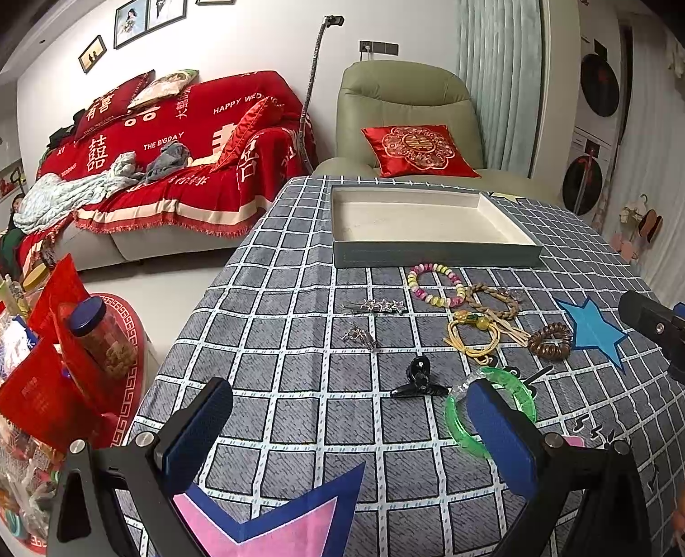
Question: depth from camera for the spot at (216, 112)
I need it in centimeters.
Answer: 131.8 centimeters

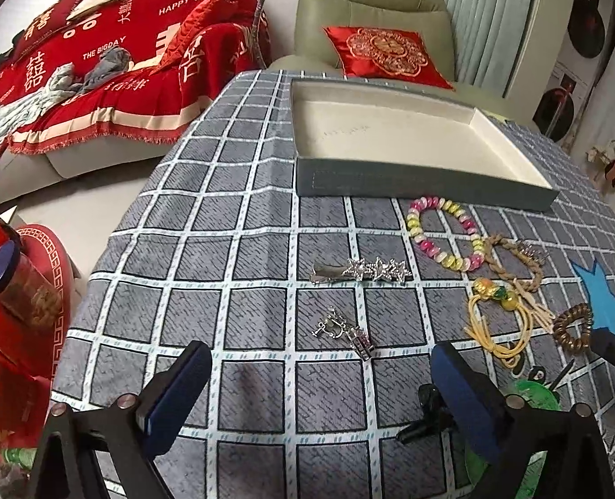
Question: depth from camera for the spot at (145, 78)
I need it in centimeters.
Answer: 75.9 centimeters

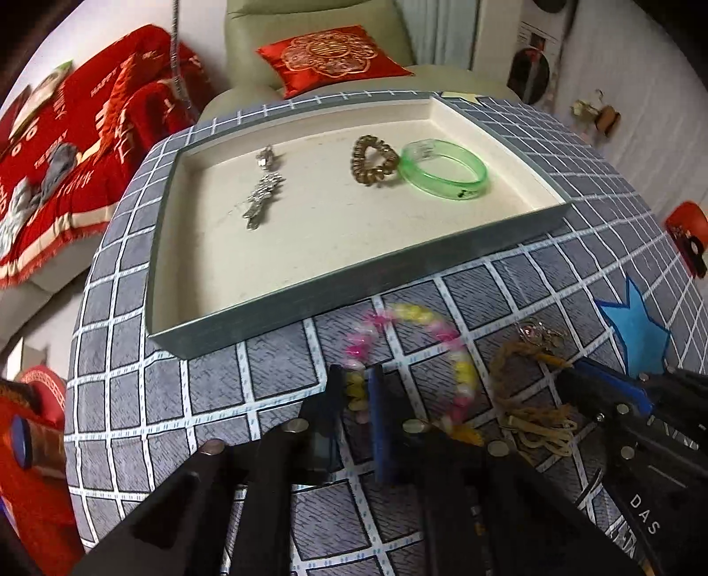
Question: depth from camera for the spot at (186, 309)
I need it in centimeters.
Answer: 14.5 centimeters

